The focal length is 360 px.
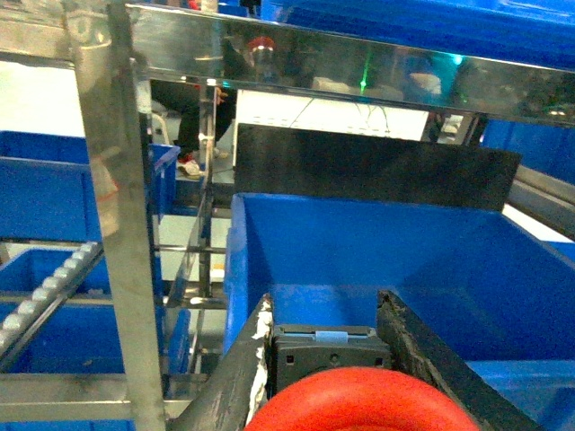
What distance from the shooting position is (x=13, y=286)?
1.038 m

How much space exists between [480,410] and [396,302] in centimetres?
3.0

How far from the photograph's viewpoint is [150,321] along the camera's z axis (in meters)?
0.344

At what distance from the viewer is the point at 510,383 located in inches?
11.65

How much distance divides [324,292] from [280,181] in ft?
0.674

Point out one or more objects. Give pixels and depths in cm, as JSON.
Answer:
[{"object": "red button", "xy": [359, 405], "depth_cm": 6.2}]

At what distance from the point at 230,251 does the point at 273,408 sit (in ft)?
1.132

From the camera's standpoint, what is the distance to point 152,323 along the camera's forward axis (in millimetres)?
346

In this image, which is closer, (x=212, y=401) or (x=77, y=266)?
(x=212, y=401)

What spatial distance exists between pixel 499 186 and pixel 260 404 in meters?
0.670

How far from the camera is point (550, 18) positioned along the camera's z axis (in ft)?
0.833

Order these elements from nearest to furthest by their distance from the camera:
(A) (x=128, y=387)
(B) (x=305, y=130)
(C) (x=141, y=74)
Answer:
(C) (x=141, y=74)
(A) (x=128, y=387)
(B) (x=305, y=130)

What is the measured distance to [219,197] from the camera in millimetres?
1111

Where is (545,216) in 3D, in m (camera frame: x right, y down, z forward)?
(0.518, -0.015, 0.760)

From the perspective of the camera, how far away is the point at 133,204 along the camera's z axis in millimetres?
277

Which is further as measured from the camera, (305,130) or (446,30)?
(305,130)

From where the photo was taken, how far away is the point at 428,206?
2.007ft

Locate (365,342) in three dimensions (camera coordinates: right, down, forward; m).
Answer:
(0.016, 0.029, 0.088)
